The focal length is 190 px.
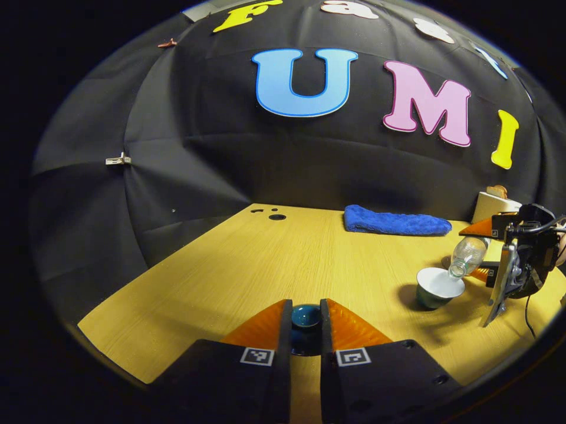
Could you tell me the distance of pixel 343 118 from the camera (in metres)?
0.49

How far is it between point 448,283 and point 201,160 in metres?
0.80

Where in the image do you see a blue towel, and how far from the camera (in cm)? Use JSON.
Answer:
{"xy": [396, 223], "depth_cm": 51.1}

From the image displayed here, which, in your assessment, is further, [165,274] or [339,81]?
[339,81]

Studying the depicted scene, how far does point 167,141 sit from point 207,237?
1.513 feet

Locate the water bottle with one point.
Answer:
(467, 254)

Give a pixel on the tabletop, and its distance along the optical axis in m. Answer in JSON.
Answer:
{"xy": [254, 265], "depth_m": 0.329}

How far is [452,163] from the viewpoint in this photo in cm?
44.2

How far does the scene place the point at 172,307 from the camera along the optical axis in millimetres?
194

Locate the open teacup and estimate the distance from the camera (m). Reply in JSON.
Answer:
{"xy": [439, 287], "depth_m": 0.177}

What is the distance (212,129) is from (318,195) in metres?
0.48

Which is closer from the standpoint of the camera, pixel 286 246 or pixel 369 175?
pixel 286 246

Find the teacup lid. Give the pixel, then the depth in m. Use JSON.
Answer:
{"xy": [306, 316], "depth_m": 0.116}

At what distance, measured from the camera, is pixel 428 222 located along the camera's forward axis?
468 mm

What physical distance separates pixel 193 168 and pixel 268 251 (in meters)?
0.49

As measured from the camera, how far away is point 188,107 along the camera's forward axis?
54.0 cm

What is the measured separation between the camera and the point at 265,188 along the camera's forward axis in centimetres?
68.0

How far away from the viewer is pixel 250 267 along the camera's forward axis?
1.051 ft

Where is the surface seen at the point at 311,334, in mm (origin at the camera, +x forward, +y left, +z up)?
(98, -16, -93)

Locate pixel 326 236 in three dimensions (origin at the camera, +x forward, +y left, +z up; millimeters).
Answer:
(469, -113, -72)

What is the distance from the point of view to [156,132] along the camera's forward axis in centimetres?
51.9

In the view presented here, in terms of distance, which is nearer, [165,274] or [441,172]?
[165,274]
